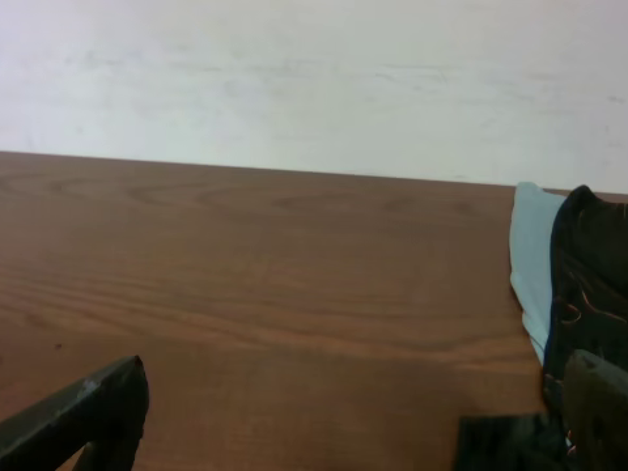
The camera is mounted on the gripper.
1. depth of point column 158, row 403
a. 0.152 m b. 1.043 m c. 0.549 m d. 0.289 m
d
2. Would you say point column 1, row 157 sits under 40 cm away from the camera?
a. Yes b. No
b
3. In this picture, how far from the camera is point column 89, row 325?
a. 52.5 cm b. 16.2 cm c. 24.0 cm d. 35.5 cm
d
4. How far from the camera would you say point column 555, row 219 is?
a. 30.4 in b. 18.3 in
b
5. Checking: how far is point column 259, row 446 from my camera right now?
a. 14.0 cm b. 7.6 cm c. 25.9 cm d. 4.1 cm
c
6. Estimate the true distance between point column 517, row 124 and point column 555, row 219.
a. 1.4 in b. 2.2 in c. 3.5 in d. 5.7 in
d
